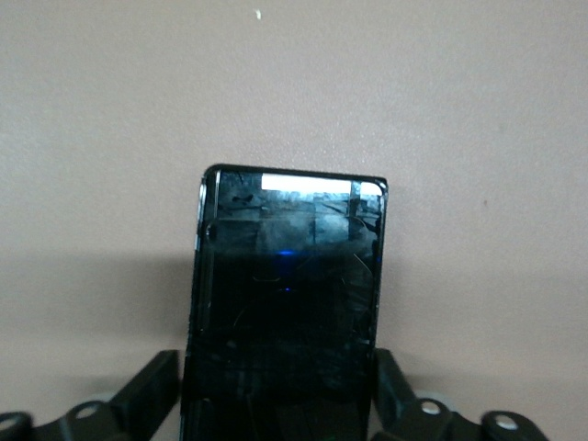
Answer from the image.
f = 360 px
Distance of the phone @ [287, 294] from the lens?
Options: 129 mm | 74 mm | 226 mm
129 mm

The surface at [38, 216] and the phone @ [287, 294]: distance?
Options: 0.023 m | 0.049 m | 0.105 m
0.105 m

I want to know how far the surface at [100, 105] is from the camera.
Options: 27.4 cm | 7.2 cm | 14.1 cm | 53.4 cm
14.1 cm

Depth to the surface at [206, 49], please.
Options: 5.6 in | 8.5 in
5.6 in

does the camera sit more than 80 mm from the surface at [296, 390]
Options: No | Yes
Yes

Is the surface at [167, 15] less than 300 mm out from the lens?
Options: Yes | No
Yes

